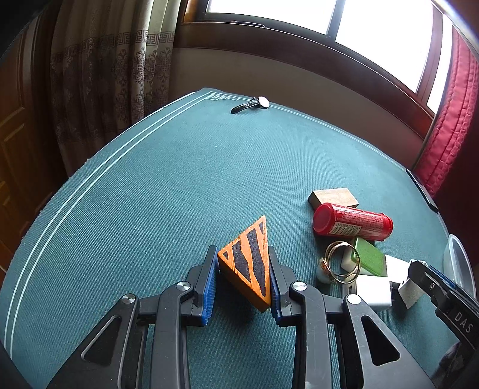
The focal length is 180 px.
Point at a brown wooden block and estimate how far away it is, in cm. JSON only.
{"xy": [243, 259], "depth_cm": 9.7}
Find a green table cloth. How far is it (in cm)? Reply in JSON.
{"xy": [177, 187], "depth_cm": 16.8}
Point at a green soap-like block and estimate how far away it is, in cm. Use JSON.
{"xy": [373, 259], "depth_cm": 12.6}
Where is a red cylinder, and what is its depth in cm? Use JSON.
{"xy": [331, 219], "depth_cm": 13.5}
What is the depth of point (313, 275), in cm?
13.1
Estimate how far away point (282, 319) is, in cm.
6.4
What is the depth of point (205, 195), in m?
0.167
